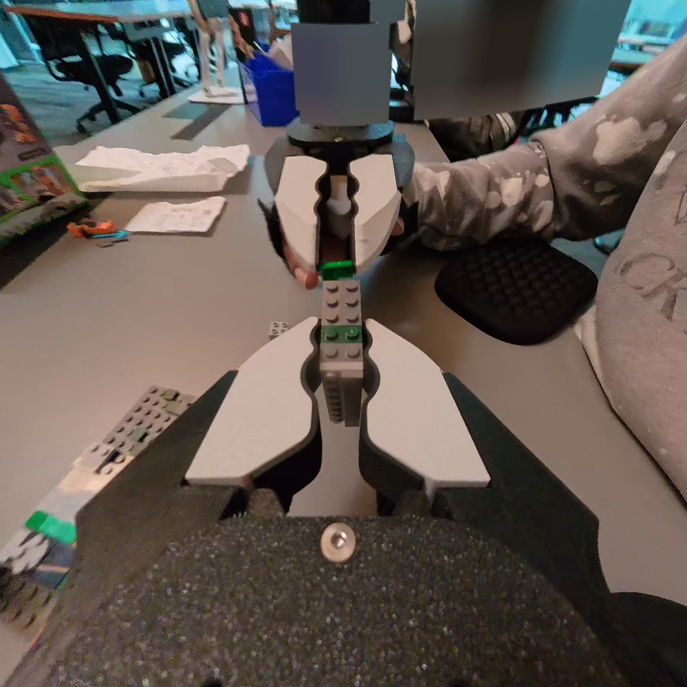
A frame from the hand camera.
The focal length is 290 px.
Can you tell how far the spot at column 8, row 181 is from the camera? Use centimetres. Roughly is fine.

about 32 cm

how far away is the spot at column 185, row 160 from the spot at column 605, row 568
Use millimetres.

about 711 mm

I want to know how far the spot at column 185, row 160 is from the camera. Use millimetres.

about 509 mm

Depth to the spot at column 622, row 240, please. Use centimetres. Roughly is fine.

about 25 cm

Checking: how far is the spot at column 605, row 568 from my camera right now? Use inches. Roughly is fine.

about 6 in

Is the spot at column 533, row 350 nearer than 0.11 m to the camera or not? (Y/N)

N

